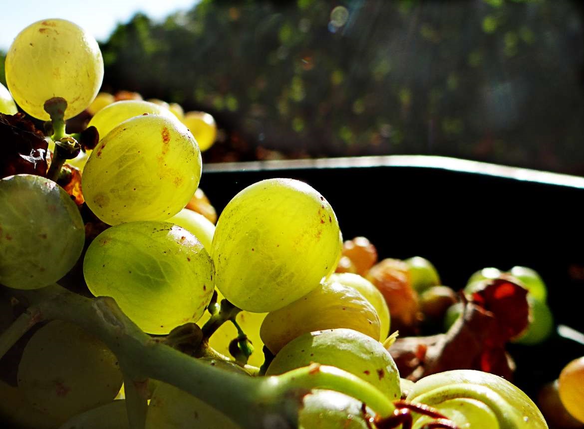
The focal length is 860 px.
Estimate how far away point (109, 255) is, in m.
0.100
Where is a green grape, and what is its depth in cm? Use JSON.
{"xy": [274, 244], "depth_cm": 10.4}
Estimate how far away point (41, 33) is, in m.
0.116
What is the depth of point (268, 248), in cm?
10.4
